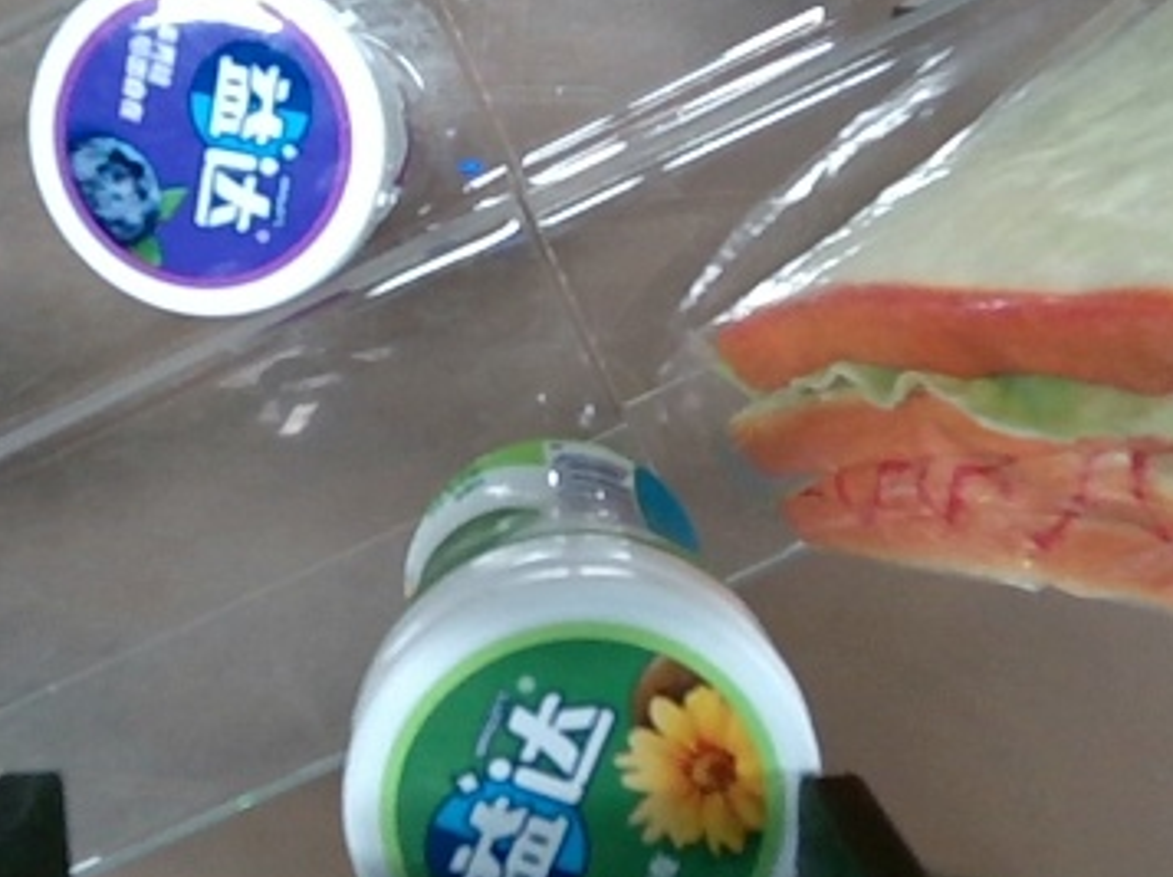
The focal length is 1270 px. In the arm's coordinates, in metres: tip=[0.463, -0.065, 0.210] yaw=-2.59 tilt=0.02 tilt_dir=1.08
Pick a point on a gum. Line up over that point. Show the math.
Gum: at (579, 829)
Going straight down, the gripper lands at: (444, 784)
Gap right in the image ~ 0.016 m
Gap up in the image ~ 0.001 m
Image right, in the arm's axes = (cos(yaw), sin(yaw)) = (cos(-2.59), sin(-2.59)) = (-0.852, -0.524)
Image up, in the arm's axes = (-sin(yaw), cos(yaw)) = (0.524, -0.852)
Move = gap right * image right + gap up * image up = 0.016 * (-0.852, -0.524) + 0.001 * (0.524, -0.852) = (-0.013, -0.009) m
Goal = tip + move = (0.463, -0.065) + (-0.013, -0.009) = (0.450, -0.074) m
Length of the move = sqrt((-0.013)**2 + (-0.009)**2) = 0.016 m
Lined up already (within 0.02 m)? 0.016 < 0.02, so yes
